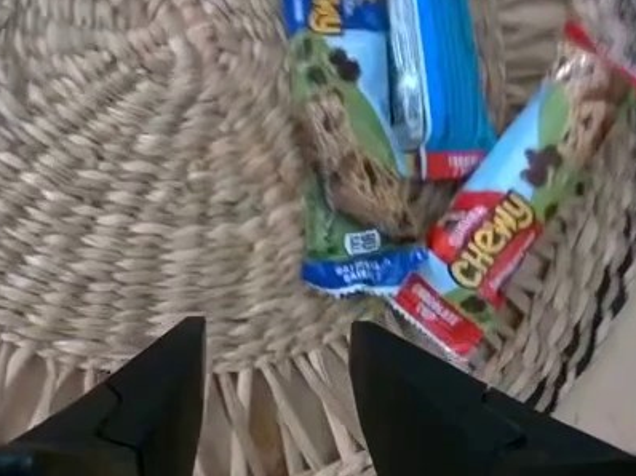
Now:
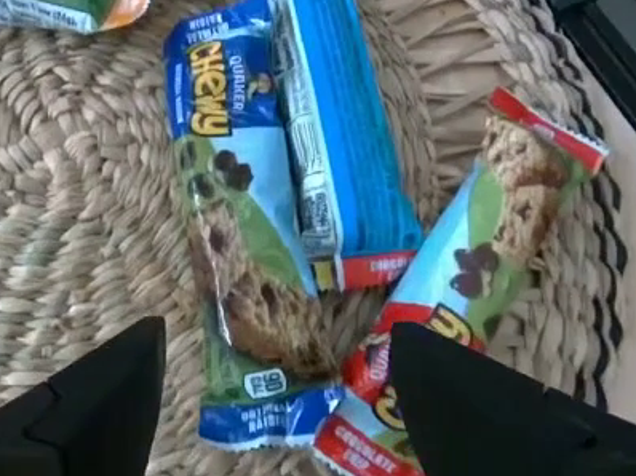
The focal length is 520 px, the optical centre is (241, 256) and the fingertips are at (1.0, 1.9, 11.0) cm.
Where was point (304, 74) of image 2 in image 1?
out of view
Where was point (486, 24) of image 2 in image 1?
out of view
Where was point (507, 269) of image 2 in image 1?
[567, 168]
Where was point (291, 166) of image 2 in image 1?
[389, 69]
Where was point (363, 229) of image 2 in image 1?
[448, 127]
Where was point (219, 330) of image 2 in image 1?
[325, 197]
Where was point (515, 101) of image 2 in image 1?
[583, 33]
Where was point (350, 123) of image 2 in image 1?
[445, 37]
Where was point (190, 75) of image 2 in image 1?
out of view
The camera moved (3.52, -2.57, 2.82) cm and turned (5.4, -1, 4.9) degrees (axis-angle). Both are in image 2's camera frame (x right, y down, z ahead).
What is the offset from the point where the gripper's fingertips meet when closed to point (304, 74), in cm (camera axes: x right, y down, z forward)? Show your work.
Match in image 1: out of view, so can't triangulate
Estimated depth ≈ 16.0 cm
Right of the camera = (x − centre x) × depth ÷ focal length = (304 − 241) × 16.0 ÷ 520 = 1.9 cm
Down from the camera = (y − centre y) × depth ÷ focal length = (74 − 256) × 16.0 ÷ 520 = -5.6 cm
Offset = (right, down, depth) − fingertips = (1.9, -5.6, 16.0) − (1.0, 1.9, 11.0) = (0.9, -7.5, 5.0) cm
Would the fingertips close on that exact spot? no
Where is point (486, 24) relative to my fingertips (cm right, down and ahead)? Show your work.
Match in image 1: out of view, so can't triangulate
Estimated depth ≈ 19.8 cm
Right of the camera ≈ 9.5 cm
Down from the camera ≈ -8.9 cm
Offset = (right, down, depth) − fingertips = (9.5, -8.9, 19.8) − (1.0, 1.9, 11.0) = (8.5, -10.8, 8.8) cm
Would the fingertips close on that exact spot? no
